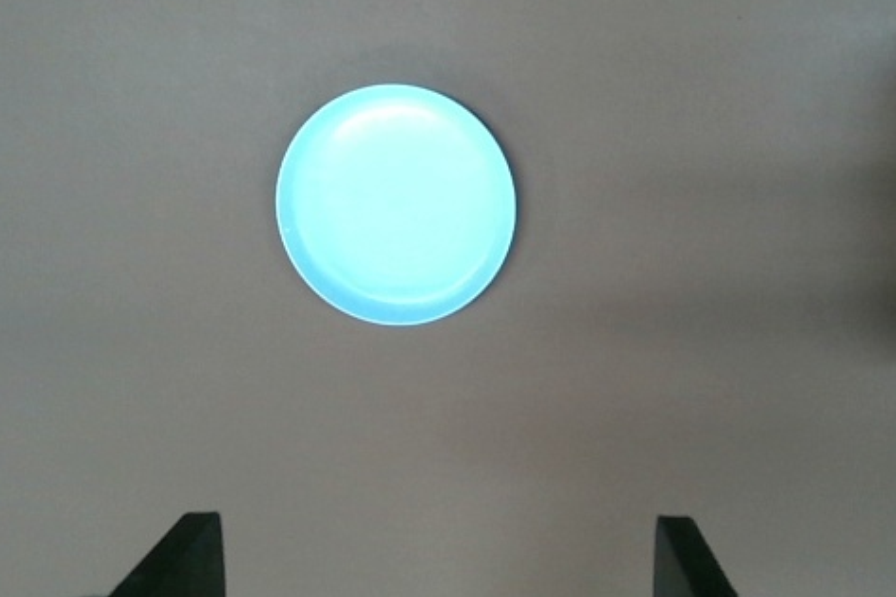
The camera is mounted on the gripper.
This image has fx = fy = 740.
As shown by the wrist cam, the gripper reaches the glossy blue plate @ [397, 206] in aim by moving up.
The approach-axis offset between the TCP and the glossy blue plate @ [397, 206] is 42 cm.
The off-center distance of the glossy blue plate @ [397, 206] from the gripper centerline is 6 cm left.
